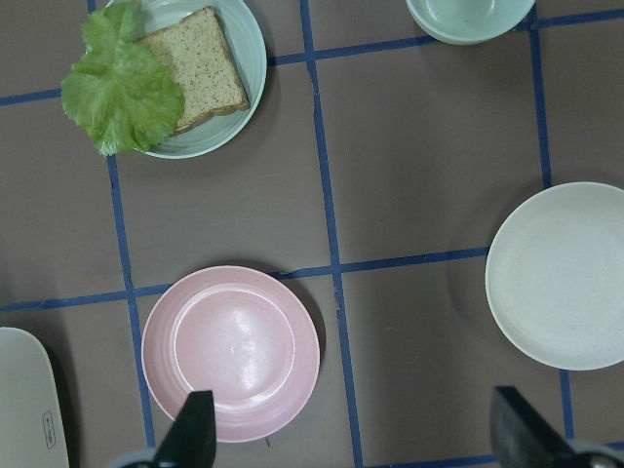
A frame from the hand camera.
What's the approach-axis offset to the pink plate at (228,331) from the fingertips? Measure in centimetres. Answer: 35.4 cm along the approach axis.
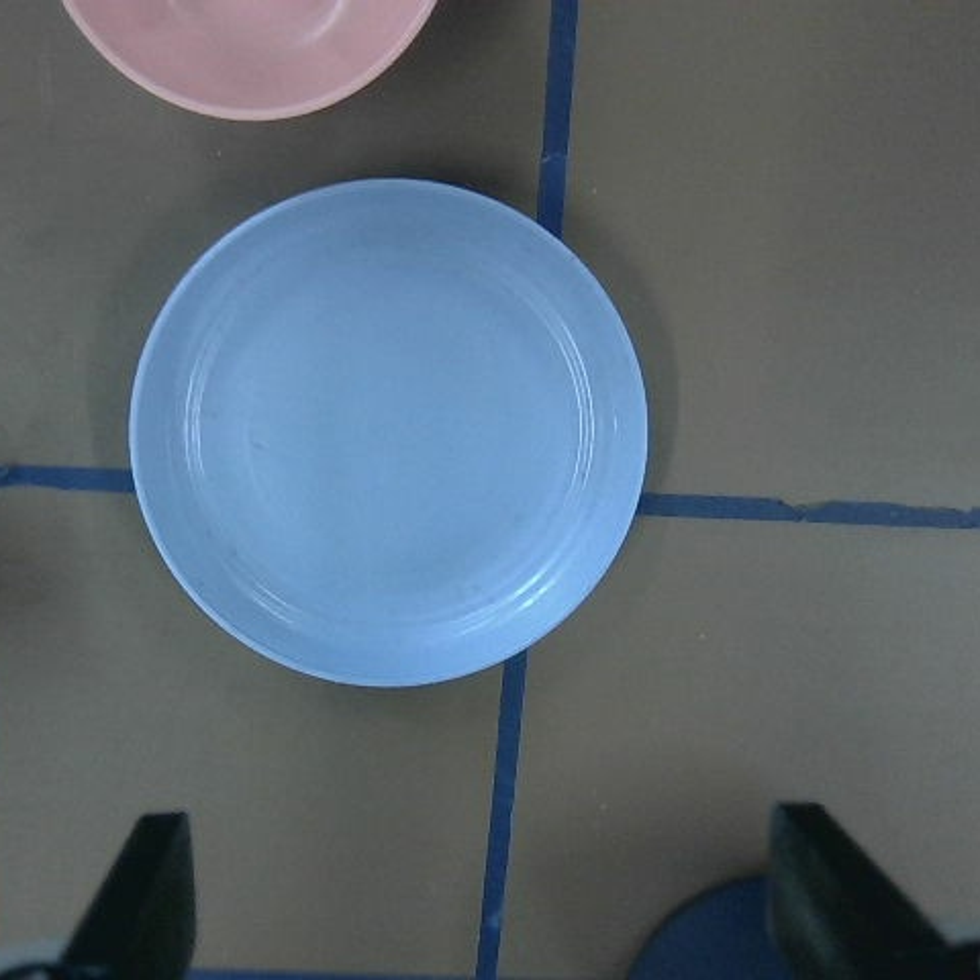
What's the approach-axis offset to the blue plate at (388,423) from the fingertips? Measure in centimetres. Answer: 23.5 cm along the approach axis.
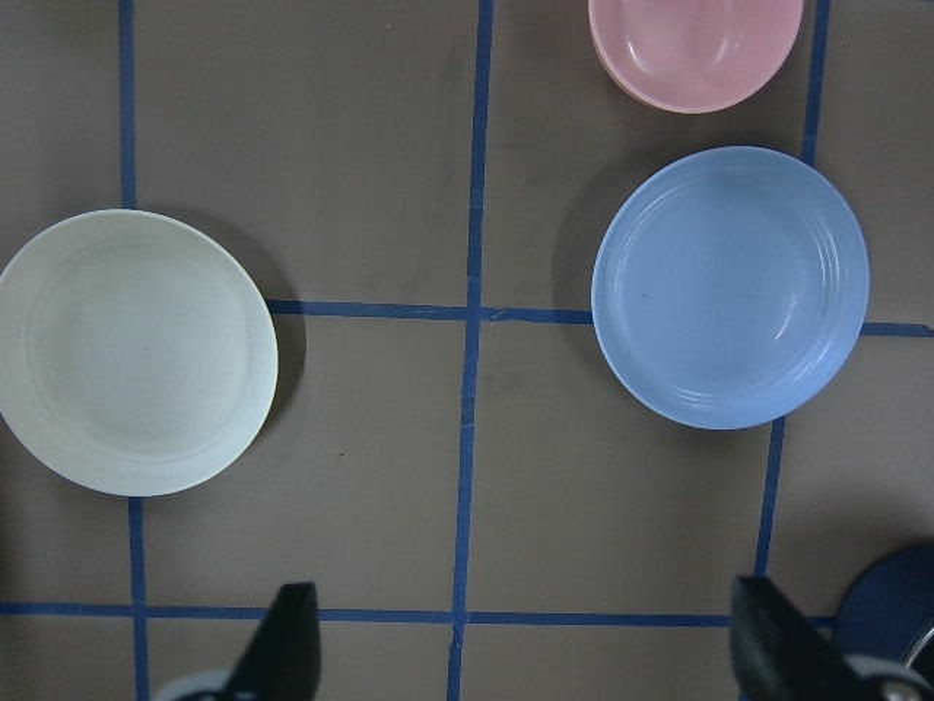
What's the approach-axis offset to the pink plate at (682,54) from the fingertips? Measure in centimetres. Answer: 33.6 cm along the approach axis.
